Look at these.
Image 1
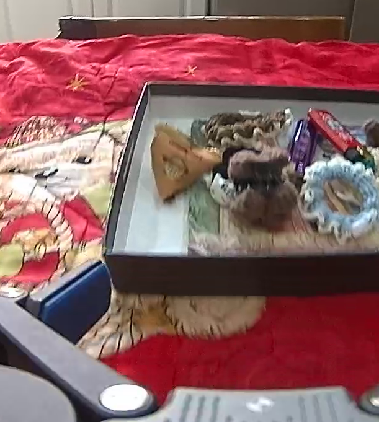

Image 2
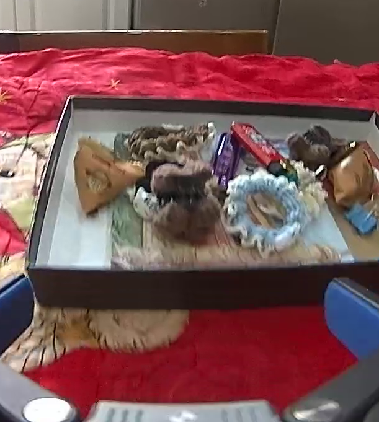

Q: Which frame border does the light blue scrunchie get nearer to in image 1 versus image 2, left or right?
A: right
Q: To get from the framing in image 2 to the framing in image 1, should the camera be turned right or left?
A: left
